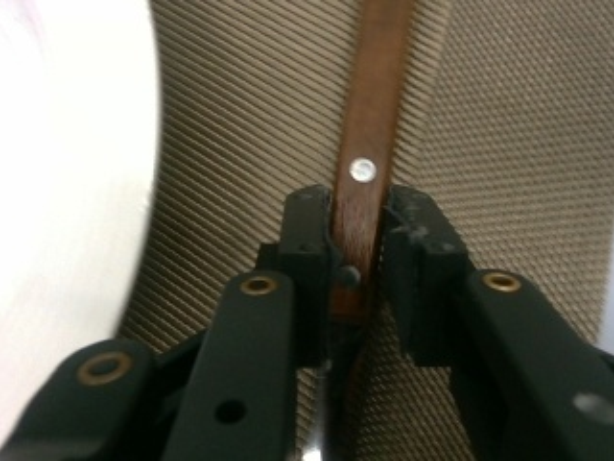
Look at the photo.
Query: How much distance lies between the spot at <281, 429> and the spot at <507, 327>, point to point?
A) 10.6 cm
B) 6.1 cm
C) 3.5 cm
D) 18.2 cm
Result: C
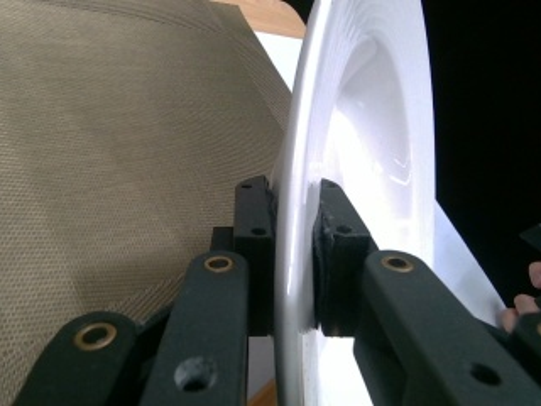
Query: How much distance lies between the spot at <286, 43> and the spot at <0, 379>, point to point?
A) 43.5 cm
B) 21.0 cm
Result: A
